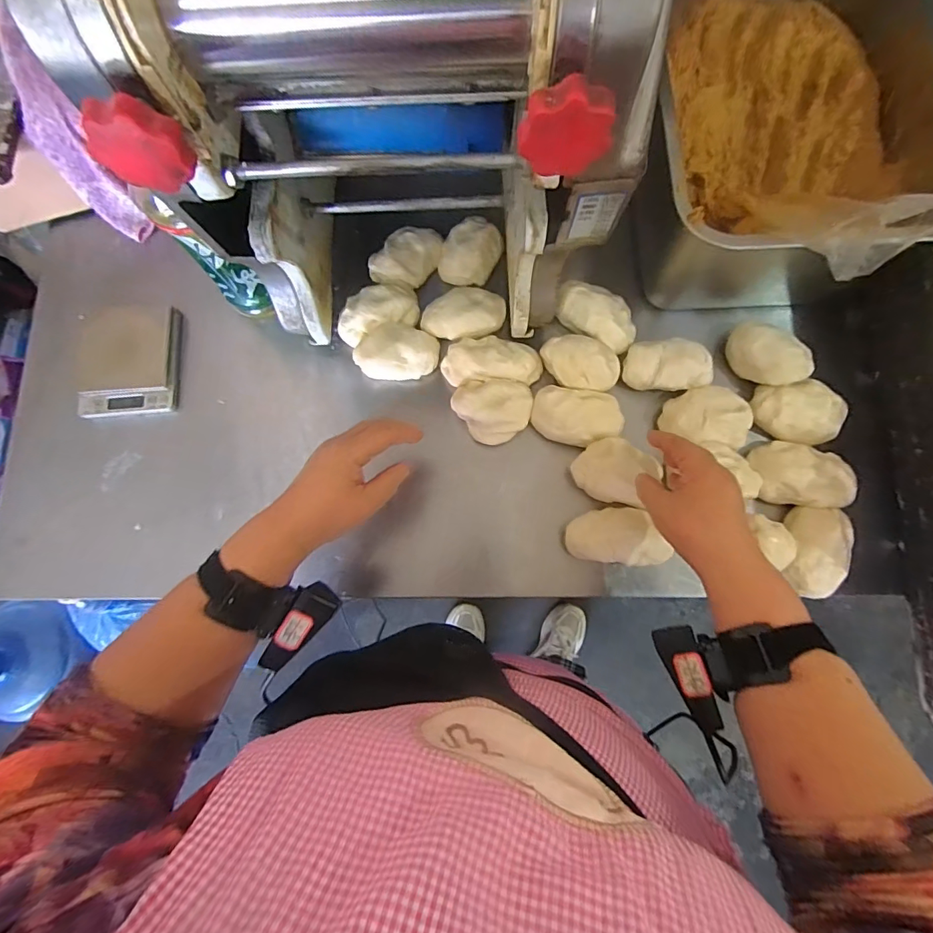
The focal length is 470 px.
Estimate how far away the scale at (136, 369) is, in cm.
53.6
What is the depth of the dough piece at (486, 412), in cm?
49.6
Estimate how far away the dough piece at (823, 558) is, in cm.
46.5
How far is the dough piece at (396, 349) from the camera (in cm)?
51.6
